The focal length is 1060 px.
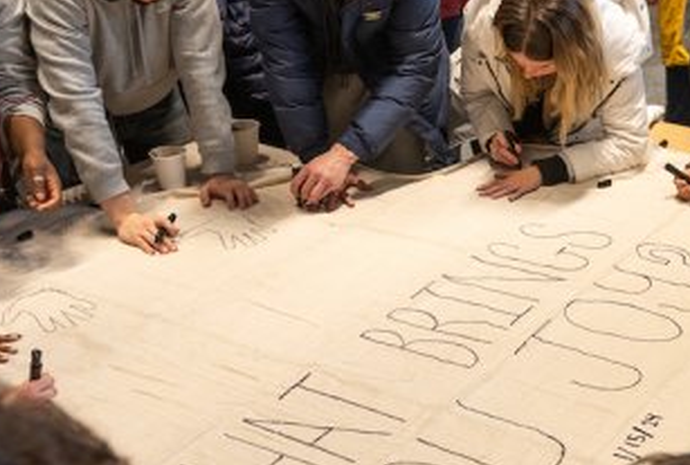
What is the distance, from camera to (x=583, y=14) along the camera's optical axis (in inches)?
88.7

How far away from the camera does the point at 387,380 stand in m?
1.70

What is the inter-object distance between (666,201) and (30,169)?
133 centimetres

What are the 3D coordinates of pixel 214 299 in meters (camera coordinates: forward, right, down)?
(2.00, -0.24, 0.13)

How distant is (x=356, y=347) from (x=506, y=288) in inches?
13.0

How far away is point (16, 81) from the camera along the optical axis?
7.71 feet

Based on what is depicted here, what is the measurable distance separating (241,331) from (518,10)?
0.90m

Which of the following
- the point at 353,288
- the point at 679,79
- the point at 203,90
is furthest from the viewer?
the point at 679,79

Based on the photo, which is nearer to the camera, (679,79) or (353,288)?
(353,288)

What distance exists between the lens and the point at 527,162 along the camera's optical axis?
2.44 meters

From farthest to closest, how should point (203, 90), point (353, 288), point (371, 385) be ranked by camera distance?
point (203, 90) → point (353, 288) → point (371, 385)

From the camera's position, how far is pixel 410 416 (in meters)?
1.61

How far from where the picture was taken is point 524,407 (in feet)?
5.23

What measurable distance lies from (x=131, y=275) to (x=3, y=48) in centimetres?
57

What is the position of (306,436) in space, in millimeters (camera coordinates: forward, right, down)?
(1586, -55, 306)

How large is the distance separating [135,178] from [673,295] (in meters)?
1.35

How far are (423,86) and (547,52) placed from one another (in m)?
0.36

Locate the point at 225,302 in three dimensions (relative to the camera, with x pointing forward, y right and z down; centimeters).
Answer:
(199, -21, 13)

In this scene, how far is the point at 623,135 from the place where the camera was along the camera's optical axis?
2.39m

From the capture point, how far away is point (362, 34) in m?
2.46

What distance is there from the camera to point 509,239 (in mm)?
2164

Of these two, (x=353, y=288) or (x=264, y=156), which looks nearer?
(x=353, y=288)
